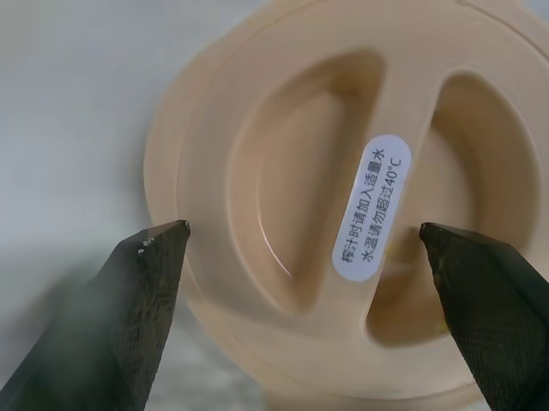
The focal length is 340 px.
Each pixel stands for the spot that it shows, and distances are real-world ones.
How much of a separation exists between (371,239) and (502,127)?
51mm

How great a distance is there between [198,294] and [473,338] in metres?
0.073

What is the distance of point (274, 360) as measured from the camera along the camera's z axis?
9.9 centimetres

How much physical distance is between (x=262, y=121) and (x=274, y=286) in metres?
0.048

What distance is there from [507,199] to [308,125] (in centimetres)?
6.3

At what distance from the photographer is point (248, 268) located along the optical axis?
0.095m

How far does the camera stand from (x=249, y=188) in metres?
0.101

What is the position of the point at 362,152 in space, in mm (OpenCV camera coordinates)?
(22, -13, 84)

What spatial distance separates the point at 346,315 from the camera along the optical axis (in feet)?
0.294

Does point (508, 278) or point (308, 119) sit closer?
point (508, 278)

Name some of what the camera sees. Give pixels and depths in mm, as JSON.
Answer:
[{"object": "pale orange round lid", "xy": [283, 171], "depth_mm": 104}]

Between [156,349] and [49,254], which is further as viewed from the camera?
[49,254]

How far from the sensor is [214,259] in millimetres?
98

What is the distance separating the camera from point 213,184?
0.313 ft

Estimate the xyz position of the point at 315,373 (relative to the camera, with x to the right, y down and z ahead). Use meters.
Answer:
(0.012, 0.049, 0.097)

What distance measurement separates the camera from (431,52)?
0.087 m

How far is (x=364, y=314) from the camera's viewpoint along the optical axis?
8.9 centimetres
